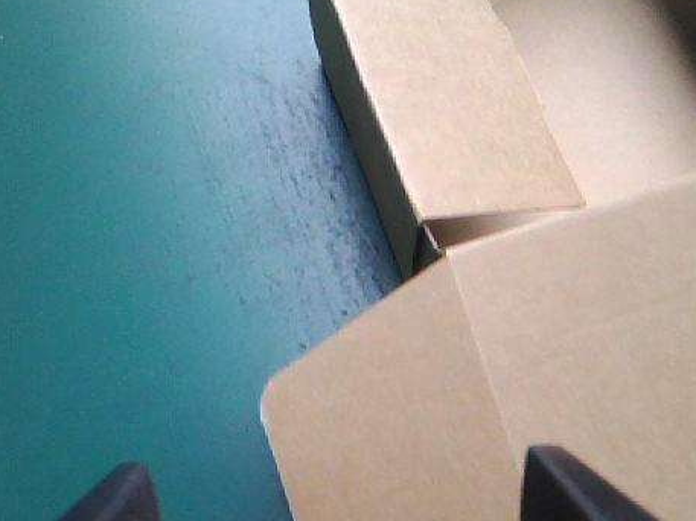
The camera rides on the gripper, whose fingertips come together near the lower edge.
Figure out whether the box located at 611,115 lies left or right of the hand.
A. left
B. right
B
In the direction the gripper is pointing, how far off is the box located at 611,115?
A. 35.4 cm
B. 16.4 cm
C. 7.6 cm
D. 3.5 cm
A
